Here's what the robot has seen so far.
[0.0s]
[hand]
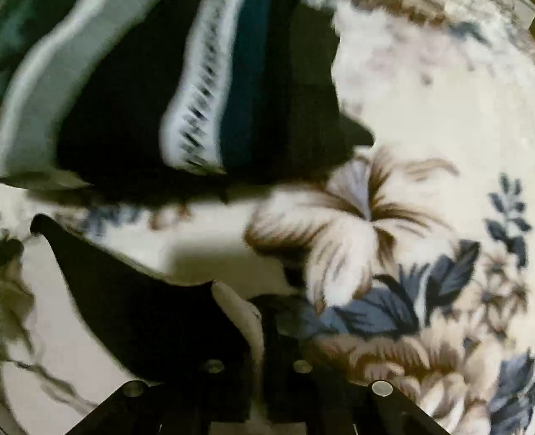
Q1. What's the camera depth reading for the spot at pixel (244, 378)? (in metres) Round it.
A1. 0.08 m

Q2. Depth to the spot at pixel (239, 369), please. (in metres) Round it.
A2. 0.08 m

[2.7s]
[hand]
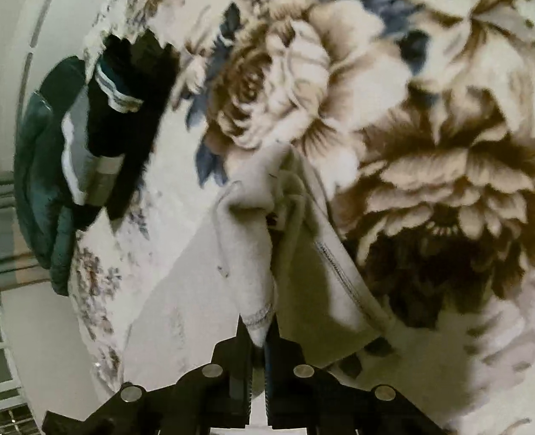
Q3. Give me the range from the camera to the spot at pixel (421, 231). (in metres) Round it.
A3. 0.15 m

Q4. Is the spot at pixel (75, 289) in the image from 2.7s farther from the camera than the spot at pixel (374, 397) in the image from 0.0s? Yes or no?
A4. yes

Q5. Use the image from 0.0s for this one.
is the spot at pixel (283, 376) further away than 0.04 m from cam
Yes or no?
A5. yes

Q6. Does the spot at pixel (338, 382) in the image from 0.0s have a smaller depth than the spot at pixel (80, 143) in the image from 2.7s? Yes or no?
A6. yes

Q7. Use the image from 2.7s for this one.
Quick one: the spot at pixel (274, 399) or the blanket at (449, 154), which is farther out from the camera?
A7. the blanket at (449, 154)

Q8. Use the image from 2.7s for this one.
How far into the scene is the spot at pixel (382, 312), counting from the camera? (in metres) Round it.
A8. 0.16 m

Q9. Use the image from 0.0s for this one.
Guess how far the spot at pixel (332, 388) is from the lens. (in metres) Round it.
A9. 0.07 m

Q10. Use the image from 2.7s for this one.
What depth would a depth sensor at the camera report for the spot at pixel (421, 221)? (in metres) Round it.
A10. 0.15 m

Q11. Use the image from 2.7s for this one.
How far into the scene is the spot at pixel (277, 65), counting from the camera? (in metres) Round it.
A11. 0.21 m

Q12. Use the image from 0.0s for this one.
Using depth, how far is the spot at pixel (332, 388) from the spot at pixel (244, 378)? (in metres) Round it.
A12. 0.03 m

